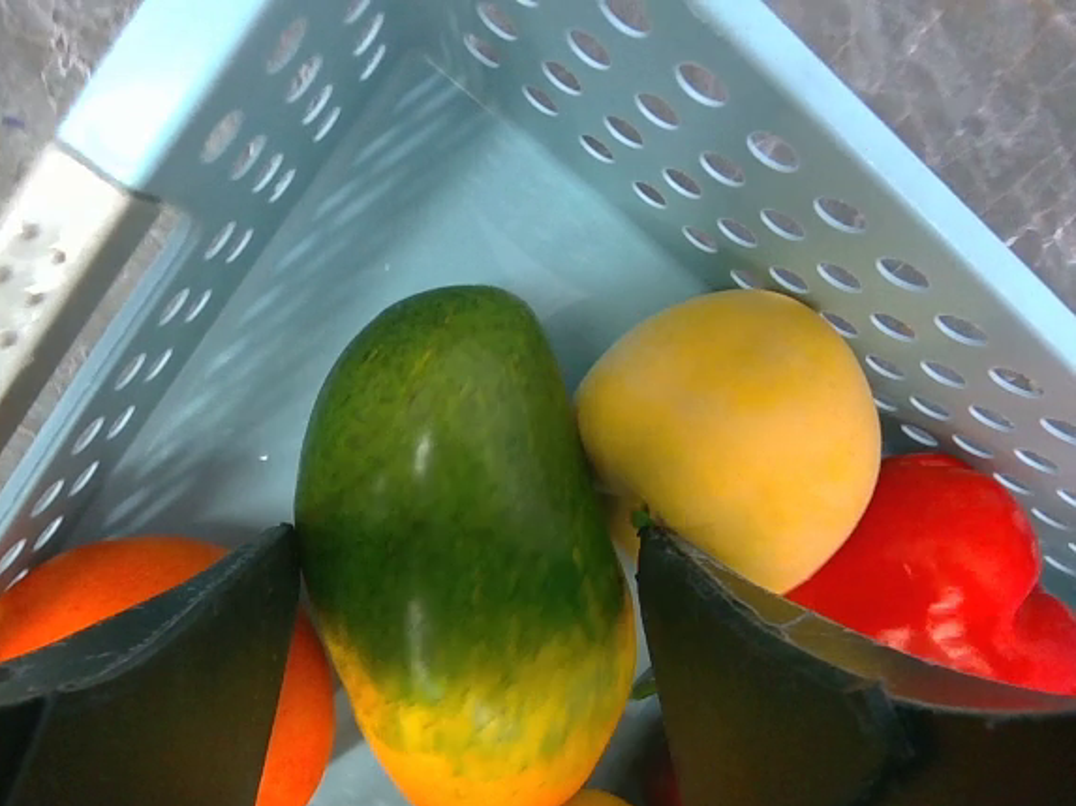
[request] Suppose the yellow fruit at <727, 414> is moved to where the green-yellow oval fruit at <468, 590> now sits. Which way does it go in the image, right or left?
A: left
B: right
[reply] A
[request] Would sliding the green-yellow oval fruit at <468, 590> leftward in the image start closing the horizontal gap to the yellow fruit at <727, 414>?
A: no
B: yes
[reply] A
